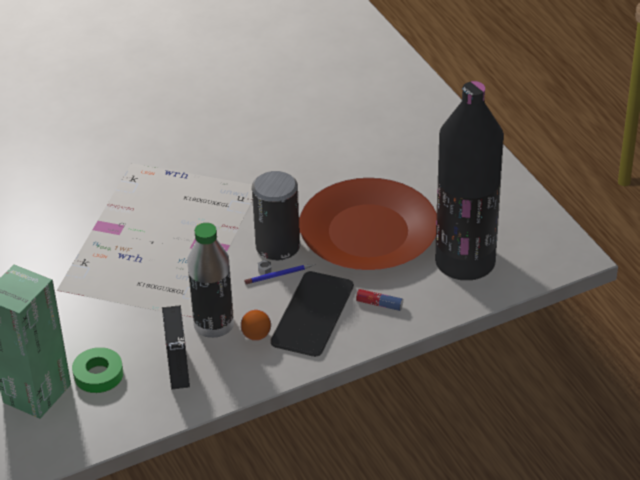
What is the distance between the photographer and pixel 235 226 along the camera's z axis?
99.24 inches

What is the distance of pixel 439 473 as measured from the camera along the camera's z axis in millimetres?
3158

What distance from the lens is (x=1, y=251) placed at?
2.491m

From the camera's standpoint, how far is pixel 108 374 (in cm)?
227.5

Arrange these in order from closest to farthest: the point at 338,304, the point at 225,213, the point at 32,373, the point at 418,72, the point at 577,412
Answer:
the point at 32,373 → the point at 338,304 → the point at 225,213 → the point at 418,72 → the point at 577,412

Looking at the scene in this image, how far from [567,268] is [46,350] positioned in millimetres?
758

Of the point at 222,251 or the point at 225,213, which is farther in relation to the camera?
the point at 225,213

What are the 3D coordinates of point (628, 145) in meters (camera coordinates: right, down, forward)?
(0.671, -0.206, 3.680)

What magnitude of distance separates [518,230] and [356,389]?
903 millimetres

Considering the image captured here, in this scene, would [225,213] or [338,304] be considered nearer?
[338,304]

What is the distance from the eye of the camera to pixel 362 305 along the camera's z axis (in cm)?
239.0

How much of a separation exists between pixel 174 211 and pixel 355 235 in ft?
0.917

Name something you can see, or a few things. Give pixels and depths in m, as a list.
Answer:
- phone (312,314): 2.367 m
- battery (379,299): 2.376 m

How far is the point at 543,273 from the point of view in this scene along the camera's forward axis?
2.431 meters

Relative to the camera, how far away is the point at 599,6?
4.277 meters

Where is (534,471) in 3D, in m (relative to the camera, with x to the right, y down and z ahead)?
(0.400, 0.432, 3.156)

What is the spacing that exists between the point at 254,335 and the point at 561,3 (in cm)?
221.7

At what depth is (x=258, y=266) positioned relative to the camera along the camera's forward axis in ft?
8.005
